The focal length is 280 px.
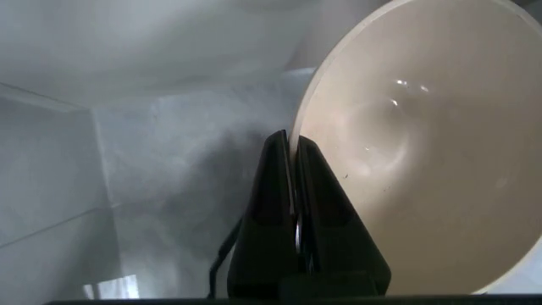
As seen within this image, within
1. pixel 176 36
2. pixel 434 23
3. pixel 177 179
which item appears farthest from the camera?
pixel 177 179

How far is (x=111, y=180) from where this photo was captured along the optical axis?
0.64 meters

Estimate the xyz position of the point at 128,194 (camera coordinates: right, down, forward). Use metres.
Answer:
(-0.342, 0.094, 0.654)

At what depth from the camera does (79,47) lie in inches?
11.49

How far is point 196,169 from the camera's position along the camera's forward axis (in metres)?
0.67

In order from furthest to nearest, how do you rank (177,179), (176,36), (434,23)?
(177,179), (176,36), (434,23)

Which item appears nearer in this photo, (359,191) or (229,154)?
(359,191)

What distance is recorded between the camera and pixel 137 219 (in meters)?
0.67

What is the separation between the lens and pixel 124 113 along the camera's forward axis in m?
0.62

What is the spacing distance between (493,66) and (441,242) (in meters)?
0.10

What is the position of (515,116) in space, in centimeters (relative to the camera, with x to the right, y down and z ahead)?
(12.8, -2.0, 14.3)

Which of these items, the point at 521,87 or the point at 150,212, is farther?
the point at 150,212

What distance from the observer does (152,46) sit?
1.068 feet

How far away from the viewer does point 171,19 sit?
0.887ft

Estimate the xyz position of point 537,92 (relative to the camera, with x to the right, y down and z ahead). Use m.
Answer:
(0.129, -0.030, 0.132)

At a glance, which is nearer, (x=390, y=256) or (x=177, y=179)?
(x=390, y=256)

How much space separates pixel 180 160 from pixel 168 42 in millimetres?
377

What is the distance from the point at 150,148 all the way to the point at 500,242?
0.65m

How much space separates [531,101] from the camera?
0.14 meters

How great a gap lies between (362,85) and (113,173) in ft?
2.13

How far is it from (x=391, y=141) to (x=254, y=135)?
1.714 ft

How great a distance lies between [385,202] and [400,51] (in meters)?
0.09

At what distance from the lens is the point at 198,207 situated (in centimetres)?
68.6
